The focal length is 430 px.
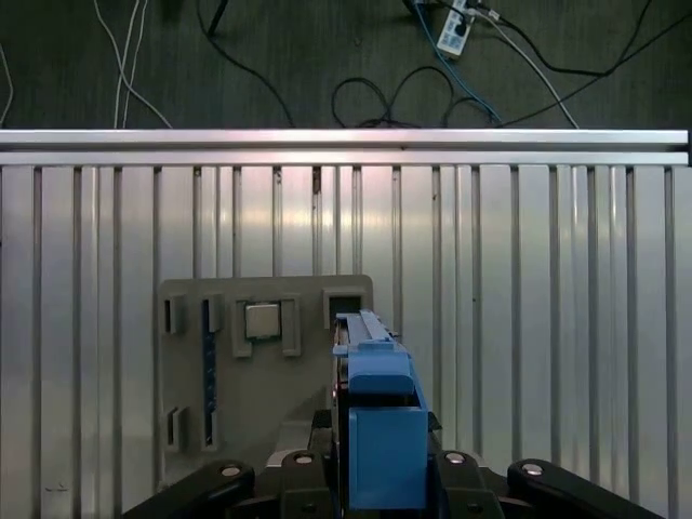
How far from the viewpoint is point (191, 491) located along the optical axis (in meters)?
0.096

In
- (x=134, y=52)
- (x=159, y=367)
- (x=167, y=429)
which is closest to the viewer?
(x=167, y=429)

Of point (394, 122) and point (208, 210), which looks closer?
point (208, 210)

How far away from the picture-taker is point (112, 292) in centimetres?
42.6

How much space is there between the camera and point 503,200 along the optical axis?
434 mm

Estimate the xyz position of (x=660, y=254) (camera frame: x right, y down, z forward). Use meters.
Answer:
(0.324, -0.010, 0.435)

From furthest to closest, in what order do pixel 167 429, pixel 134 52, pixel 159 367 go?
pixel 134 52, pixel 159 367, pixel 167 429

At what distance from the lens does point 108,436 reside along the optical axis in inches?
16.66

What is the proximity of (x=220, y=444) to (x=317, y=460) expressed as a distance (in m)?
0.353

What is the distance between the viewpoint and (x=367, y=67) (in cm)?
128.4

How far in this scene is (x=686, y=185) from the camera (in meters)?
0.436

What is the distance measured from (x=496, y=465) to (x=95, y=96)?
1423mm

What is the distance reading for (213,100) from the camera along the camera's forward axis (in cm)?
127.5

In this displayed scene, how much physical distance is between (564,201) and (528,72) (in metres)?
1.067

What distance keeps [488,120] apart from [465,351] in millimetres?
1057

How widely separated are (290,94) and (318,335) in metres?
1.044

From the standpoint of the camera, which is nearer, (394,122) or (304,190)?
(304,190)

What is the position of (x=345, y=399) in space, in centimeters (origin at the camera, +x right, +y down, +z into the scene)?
(0.1, 3.8, 11.9)

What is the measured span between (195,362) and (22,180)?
0.834 ft

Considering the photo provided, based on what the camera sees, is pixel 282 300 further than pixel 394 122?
No

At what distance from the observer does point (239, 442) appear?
0.418 m

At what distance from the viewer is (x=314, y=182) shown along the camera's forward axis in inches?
17.12

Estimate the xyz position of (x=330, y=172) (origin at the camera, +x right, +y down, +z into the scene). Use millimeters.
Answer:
(-13, -92, 432)
